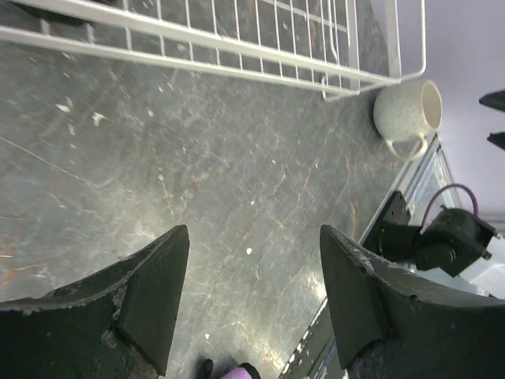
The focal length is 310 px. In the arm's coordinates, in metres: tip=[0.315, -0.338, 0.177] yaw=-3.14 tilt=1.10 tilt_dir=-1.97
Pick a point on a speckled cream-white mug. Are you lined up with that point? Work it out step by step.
Speckled cream-white mug: at (407, 108)
Spot straight below the gripper: (144, 222)
Gap right in the picture ≈ 0.362 m
Gap up in the picture ≈ 0.163 m
Picture right, in the arm's axes = (cos(yaw), sin(yaw)) = (cos(-3.14), sin(-3.14)) = (-1.000, -0.002)
Picture up, in the arm's axes = (-sin(yaw), cos(yaw)) = (0.002, -1.000)
Move = gap right · picture right + gap up · picture up = 0.362 · (-1.000, -0.002) + 0.163 · (0.002, -1.000) = (-0.362, -0.164) m
Target = tip + move = (0.315, -0.338) + (-0.362, -0.164) = (-0.047, -0.502) m
Length of the move = √((-0.362)² + (-0.164)²) = 0.397 m
Lined up (within 0.02 m)? 0.397 ≥ 0.02, so no
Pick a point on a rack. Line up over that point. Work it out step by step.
Rack: at (301, 43)
Spot straight below the gripper: (144, 222)
Gap right in the picture ≈ 0.201 m
Gap up in the picture ≈ 0.237 m
Picture right, in the arm's axes = (cos(yaw), sin(yaw)) = (cos(-3.14), sin(-3.14)) = (-1.000, -0.002)
Picture up, in the arm's axes = (-sin(yaw), cos(yaw)) = (0.002, -1.000)
Move = gap right · picture right + gap up · picture up = 0.201 · (-1.000, -0.002) + 0.237 · (0.002, -1.000) = (-0.201, -0.237) m
Target = tip + move = (0.315, -0.338) + (-0.201, -0.237) = (0.114, -0.575) m
Length of the move = √((-0.201)² + (-0.237)²) = 0.311 m
Lined up before the move (within 0.02 m)? 0.311 ≥ 0.02, so no
